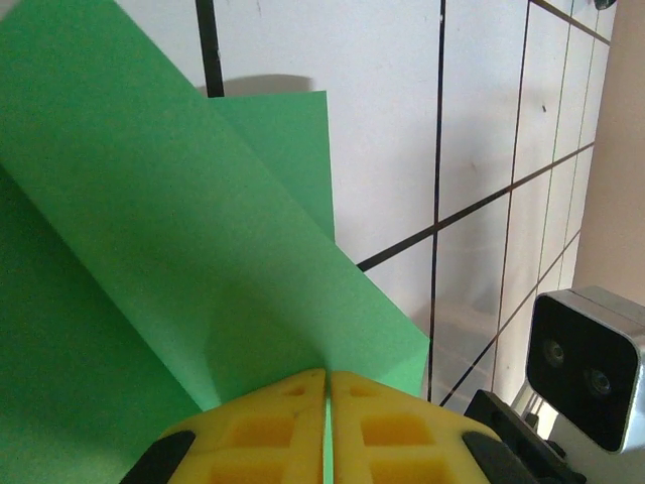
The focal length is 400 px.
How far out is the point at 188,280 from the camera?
0.071m

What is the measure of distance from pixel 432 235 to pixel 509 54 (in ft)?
0.353

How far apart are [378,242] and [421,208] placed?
0.031 metres

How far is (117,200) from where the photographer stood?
6.4 centimetres

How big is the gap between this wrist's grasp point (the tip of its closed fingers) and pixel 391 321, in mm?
22

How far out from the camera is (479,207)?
0.659 feet

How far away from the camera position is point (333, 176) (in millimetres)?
111

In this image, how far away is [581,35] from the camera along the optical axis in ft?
1.005

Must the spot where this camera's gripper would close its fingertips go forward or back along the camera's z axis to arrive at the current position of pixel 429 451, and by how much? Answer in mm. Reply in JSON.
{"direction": "back", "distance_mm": 35}

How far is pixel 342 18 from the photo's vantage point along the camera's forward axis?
0.337 feet

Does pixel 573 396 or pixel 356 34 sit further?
pixel 573 396

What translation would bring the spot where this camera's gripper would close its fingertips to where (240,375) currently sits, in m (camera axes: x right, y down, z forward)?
(-0.017, -0.008, -0.016)

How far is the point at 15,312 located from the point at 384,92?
0.352 ft

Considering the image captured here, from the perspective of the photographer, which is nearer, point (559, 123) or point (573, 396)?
point (573, 396)

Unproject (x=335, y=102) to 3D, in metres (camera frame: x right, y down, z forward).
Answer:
(0.004, -0.038, 0.106)

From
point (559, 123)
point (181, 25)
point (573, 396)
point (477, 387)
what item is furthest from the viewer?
point (559, 123)

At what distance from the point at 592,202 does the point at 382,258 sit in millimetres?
489

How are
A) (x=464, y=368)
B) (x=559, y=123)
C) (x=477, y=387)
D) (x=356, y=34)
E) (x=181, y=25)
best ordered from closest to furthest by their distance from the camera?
1. (x=181, y=25)
2. (x=356, y=34)
3. (x=464, y=368)
4. (x=477, y=387)
5. (x=559, y=123)

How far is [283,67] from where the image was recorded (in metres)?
0.091

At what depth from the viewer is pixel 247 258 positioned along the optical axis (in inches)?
2.98

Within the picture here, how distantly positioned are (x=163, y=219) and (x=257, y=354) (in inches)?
1.25

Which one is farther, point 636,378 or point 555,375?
point 555,375

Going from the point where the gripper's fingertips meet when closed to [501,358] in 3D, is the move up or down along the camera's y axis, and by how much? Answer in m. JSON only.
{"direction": "down", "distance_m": 0.049}

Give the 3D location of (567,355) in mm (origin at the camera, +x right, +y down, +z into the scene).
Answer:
(85, 38, 136)

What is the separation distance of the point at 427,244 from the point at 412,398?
96 millimetres

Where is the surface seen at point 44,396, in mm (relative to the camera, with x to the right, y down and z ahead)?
(-45, 25, 65)

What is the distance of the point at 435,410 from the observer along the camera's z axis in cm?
7.0
